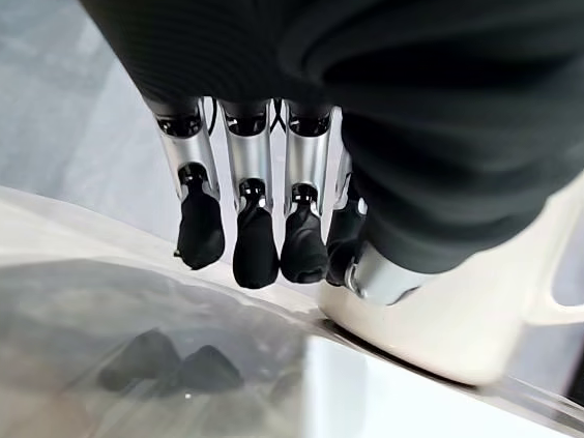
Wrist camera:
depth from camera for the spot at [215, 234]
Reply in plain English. 127 mm.
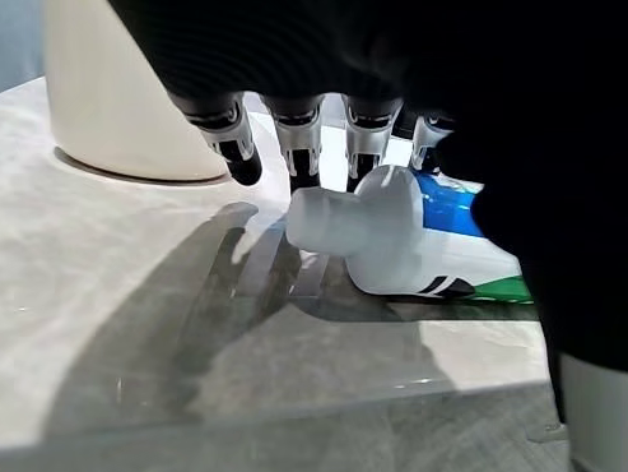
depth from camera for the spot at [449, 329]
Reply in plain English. 141 mm.
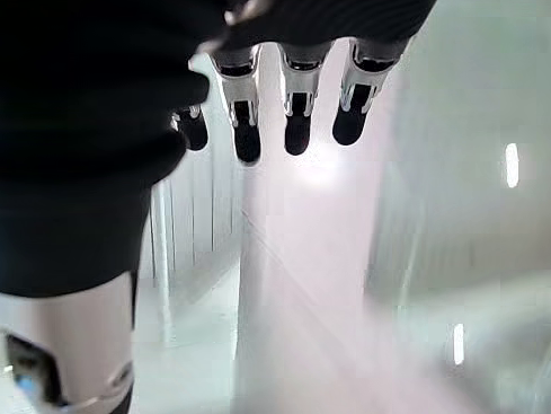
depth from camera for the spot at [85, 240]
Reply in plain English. 60 mm.
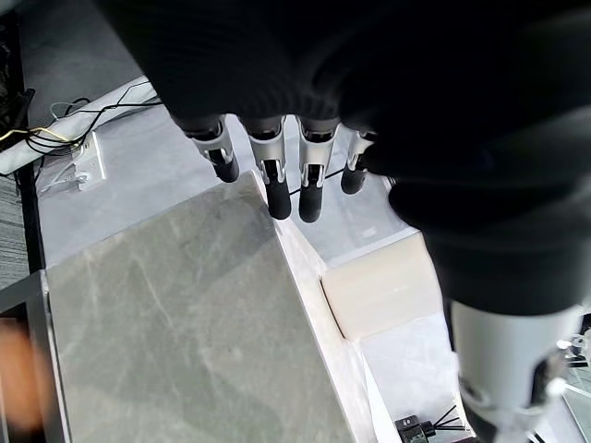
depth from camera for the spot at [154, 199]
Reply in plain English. 733 mm.
